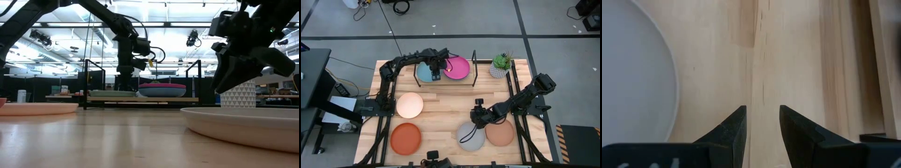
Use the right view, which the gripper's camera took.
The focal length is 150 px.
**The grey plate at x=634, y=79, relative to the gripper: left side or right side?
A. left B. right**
A

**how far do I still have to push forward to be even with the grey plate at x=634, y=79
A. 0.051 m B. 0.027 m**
B

